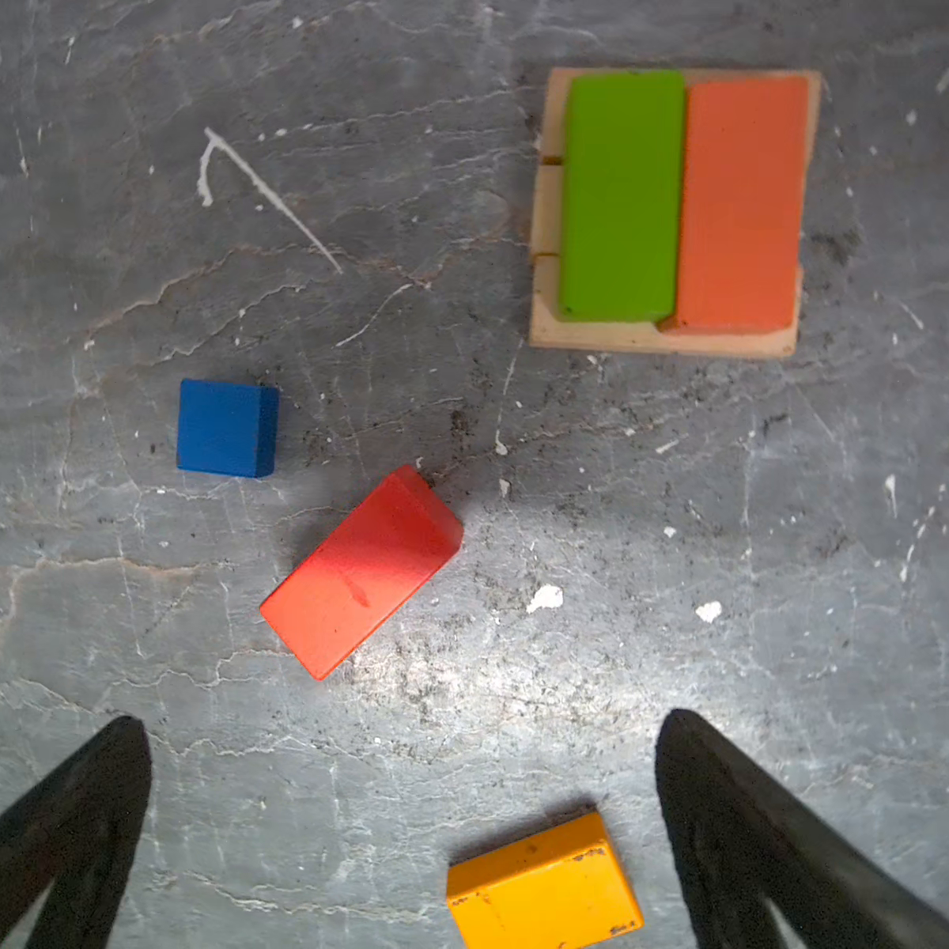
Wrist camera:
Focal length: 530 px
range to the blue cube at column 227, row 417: 7.1 inches
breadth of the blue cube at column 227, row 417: 1.3 inches
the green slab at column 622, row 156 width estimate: 1.2 inches
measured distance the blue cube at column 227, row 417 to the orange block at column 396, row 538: 2.8 inches
